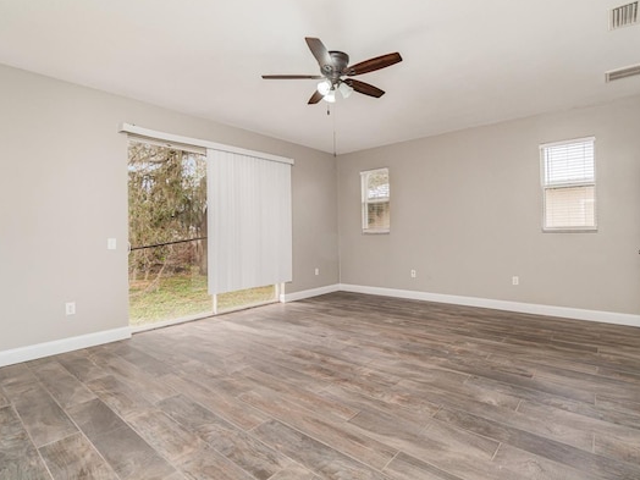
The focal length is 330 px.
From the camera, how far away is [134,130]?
4.02 m

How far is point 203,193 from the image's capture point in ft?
15.9

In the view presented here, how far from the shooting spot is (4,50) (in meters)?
3.06

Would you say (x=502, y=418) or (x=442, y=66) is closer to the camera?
(x=502, y=418)

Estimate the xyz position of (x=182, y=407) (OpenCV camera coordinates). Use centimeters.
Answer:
(-94, 115, 239)

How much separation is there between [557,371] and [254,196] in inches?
174

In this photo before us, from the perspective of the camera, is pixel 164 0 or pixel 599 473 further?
pixel 164 0

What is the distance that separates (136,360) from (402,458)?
2.69 meters

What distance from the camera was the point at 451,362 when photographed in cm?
298

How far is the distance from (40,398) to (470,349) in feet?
11.9

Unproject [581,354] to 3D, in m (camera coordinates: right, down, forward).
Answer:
(2.49, 1.09, 3.01)

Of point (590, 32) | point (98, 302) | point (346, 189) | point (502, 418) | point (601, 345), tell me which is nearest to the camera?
point (502, 418)

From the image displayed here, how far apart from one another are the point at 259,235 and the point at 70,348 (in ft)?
8.83

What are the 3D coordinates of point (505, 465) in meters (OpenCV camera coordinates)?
(0.94, 1.14, 1.64)

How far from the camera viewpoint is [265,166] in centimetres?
551

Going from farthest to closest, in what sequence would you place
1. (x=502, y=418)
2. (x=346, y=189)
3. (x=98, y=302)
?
(x=346, y=189)
(x=98, y=302)
(x=502, y=418)

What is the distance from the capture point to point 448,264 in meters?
5.40

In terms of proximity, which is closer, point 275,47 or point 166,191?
point 275,47

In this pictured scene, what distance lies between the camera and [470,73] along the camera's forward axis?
3.31 meters

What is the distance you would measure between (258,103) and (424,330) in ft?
11.4

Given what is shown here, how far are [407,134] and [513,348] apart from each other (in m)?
3.70

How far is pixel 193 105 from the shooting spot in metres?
4.27

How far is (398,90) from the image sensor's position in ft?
12.2
